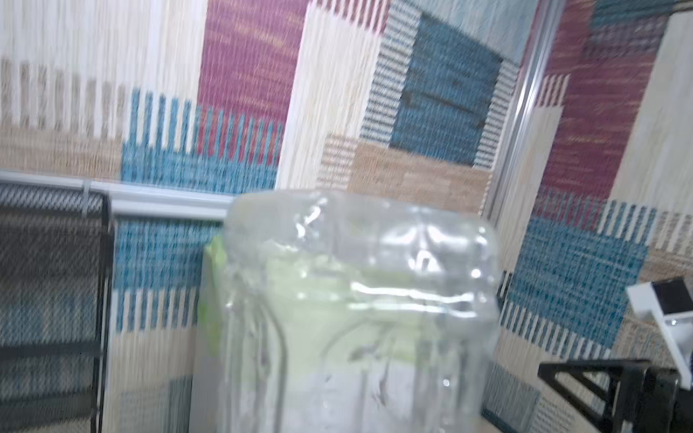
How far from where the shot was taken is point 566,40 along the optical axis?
0.80 m

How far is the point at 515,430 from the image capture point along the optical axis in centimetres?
82.1

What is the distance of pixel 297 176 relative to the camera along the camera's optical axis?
0.58 m

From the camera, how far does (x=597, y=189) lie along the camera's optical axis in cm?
72.9

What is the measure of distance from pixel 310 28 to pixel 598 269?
2.171 ft

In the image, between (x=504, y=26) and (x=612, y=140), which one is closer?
(x=612, y=140)

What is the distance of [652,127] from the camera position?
26.38 inches

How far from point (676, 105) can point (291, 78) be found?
0.64m

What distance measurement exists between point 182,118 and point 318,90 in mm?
204

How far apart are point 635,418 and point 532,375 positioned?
528 mm

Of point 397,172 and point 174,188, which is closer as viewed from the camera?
point 174,188

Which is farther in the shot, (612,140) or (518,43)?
(518,43)

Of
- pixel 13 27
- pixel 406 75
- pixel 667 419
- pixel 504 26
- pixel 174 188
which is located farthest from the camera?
pixel 504 26

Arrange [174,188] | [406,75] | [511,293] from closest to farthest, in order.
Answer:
[174,188] → [406,75] → [511,293]

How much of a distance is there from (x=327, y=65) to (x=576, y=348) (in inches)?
27.27

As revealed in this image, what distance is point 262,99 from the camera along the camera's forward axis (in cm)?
51.8

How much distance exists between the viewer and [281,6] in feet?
1.63

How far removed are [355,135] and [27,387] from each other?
574 mm

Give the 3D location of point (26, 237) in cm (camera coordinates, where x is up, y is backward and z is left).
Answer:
(-2.2, -37.7, 35.5)

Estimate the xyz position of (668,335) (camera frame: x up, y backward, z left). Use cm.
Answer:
(-10.2, -34.0, -28.9)

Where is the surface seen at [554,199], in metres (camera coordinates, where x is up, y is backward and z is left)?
(0.031, -0.791, -0.432)

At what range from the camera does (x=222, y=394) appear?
67 millimetres

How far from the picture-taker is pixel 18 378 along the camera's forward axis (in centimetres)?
42.3
